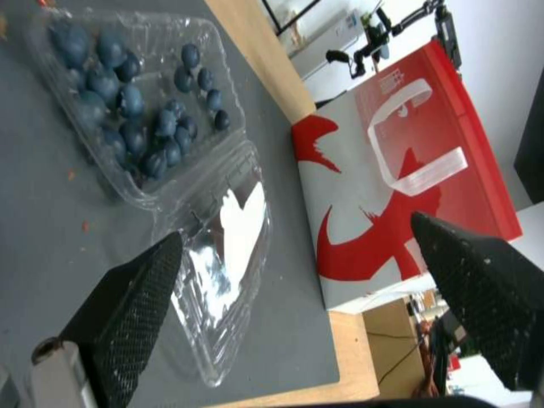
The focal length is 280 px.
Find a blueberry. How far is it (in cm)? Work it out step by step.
Position in the image: (129, 97)
Endpoints: (117, 100), (143, 100)
Apparent size = 143 − 117 = 26 px
True size ≈ 1.8 cm
Depth = focal length × true size ÷ apparent size = 280 × 1.8 ÷ 26 = 19.4 cm
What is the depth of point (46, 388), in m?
0.06
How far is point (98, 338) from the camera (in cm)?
6.7
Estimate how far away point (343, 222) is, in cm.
47.3
